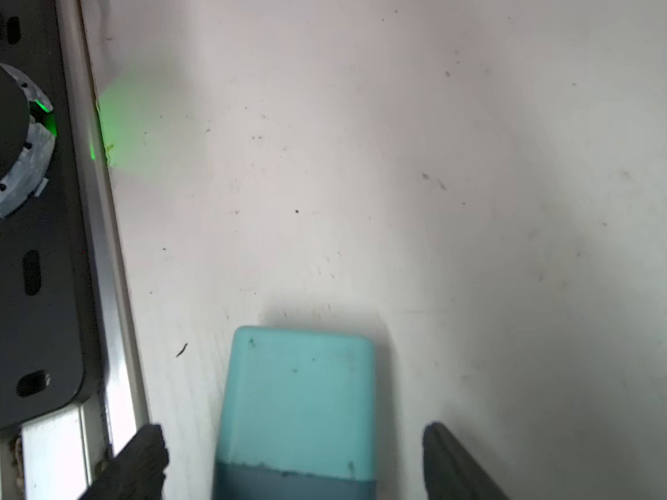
Prompt: Compared with the surface at <436, 18>, is the surface at <636, 366> closer to the camera?
Response: yes

Prompt: what depth is the surface at <546, 79> at
Roughly is fine.
Response: 16 centimetres

Prompt: For this image, determine the depth of the surface at <449, 265>. Roughly is fine.
Response: 14 centimetres

Prompt: Give me the range from the camera to the surface at <588, 151>. Roughly is fine.
Response: 15 centimetres

